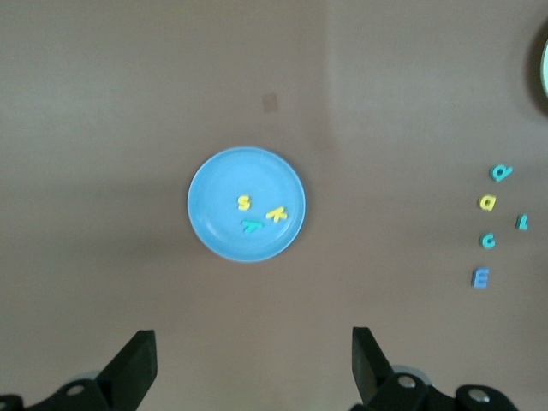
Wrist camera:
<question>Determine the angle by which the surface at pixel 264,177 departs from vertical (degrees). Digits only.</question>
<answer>88</answer>
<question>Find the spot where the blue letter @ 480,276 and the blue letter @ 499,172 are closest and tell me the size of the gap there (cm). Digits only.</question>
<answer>16.4</answer>
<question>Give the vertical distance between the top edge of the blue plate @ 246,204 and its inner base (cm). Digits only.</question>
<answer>1.6</answer>
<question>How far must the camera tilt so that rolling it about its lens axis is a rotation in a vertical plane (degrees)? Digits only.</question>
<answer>77</answer>
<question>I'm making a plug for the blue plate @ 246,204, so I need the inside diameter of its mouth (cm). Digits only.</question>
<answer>18.7</answer>
